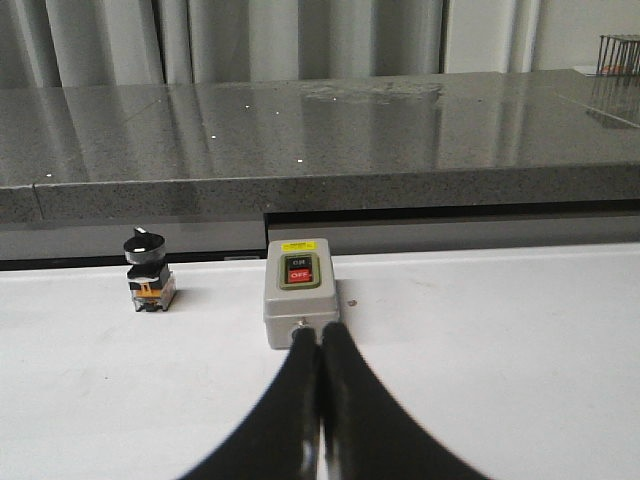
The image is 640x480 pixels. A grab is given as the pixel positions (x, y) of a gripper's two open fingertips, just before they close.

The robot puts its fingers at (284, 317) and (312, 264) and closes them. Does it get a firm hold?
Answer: No

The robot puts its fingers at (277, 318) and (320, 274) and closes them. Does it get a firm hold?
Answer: No

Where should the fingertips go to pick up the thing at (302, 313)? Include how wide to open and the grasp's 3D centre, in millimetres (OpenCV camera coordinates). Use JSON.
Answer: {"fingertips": [[255, 297], [345, 291]], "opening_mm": 79, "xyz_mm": [-14, 58, 431]}

